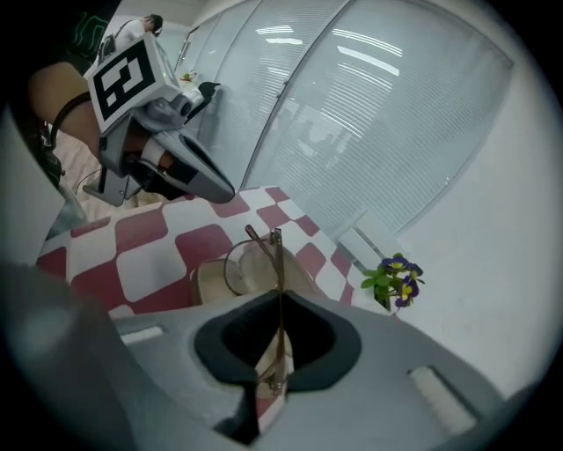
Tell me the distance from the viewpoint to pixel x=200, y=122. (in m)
1.290 meters
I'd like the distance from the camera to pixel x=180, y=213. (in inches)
8.0 inches
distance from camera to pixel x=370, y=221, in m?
0.606 meters
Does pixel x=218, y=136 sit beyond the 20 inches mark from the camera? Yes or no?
yes
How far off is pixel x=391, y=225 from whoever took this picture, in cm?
58.7 centimeters
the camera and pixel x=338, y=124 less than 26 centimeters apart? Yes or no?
no
